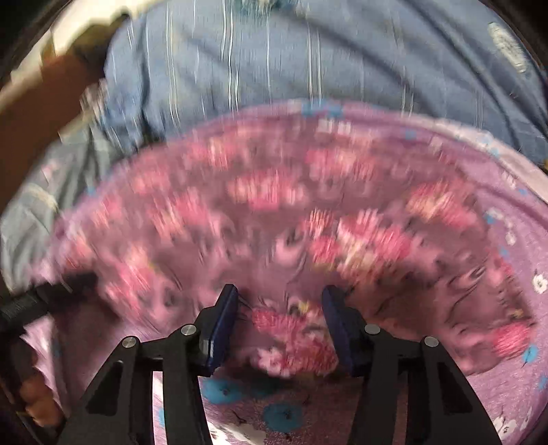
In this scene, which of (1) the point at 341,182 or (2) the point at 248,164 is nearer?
(1) the point at 341,182

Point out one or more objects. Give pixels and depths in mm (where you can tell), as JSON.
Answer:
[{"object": "lilac cloth", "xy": [514, 359]}, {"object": "blue plaid bedsheet", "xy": [308, 61], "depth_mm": 254}, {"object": "pink floral garment", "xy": [294, 338], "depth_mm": 108}]

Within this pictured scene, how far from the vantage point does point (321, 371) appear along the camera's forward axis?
0.093 meters

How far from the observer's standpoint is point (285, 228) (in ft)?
0.506

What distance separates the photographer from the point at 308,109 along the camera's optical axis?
0.897 feet

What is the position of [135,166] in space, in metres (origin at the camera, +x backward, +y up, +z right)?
(-0.304, 0.121, -0.255)

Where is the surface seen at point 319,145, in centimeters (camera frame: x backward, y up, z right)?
(-23.0, 10.4, 4.9)

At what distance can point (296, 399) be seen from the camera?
8.4 cm

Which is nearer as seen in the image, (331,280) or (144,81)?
(331,280)

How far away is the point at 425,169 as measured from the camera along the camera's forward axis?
17.8 cm

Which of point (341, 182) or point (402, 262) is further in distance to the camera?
point (341, 182)

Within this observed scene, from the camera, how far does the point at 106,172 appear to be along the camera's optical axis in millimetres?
326

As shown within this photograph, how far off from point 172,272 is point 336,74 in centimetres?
34.8

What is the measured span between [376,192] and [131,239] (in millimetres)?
235

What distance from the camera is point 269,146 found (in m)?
0.244

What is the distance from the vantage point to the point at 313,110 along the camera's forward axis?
0.270 meters

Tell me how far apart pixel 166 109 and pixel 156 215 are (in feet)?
0.995

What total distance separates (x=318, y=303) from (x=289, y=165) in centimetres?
14.3
